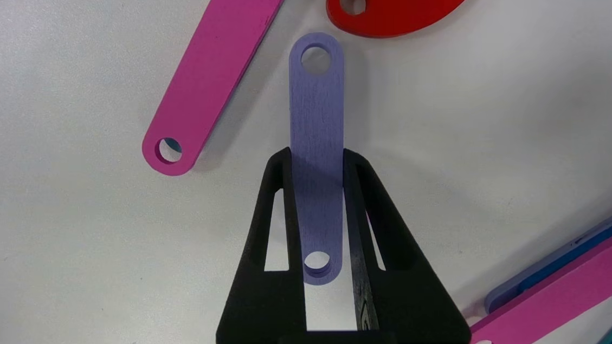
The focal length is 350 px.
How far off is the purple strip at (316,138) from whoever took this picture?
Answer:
117 mm
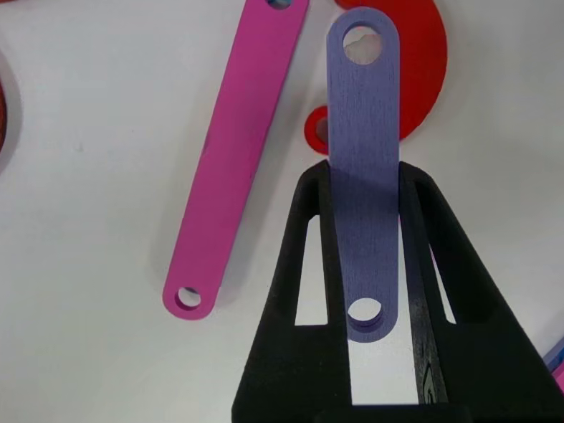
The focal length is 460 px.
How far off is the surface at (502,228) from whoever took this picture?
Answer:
170 mm
